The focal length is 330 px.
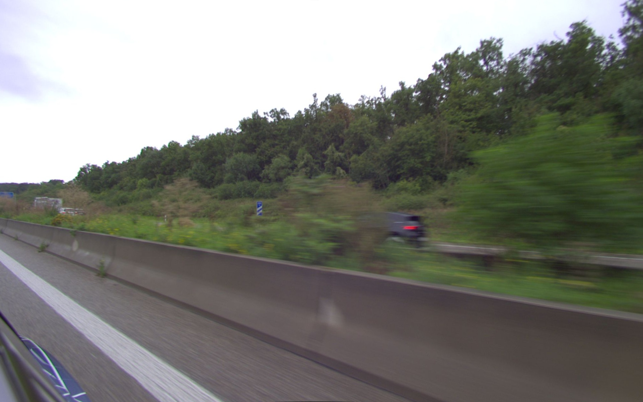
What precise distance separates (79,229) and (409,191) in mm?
27895

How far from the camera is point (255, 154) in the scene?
224ft

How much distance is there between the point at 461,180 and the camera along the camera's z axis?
32252 millimetres

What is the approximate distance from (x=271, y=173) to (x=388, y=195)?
798 inches

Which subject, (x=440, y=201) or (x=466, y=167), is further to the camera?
(x=466, y=167)

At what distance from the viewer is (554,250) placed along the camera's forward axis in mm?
3158

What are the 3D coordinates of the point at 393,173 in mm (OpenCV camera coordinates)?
(9871, -3265, 42795)

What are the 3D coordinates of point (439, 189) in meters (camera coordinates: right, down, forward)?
(11.72, -0.99, 31.90)

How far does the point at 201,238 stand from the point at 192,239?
220mm

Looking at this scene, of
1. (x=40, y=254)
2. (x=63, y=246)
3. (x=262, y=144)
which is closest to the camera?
(x=63, y=246)

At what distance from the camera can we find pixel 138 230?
7780mm

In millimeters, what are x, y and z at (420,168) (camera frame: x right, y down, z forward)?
(11469, -3372, 36834)

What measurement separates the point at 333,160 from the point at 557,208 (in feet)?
148

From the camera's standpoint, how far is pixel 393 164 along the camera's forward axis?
41506 millimetres

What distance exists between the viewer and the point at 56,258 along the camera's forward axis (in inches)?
391

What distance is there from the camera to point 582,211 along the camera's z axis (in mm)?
3133

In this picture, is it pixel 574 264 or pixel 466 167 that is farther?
pixel 466 167

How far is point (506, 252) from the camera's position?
12.2 feet

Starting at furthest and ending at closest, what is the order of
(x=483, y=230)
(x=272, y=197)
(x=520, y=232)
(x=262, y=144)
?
1. (x=262, y=144)
2. (x=272, y=197)
3. (x=483, y=230)
4. (x=520, y=232)

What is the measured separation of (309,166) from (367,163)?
36.6ft

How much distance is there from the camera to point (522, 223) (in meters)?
3.54

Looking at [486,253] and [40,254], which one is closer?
[486,253]

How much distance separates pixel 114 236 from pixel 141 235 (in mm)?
576
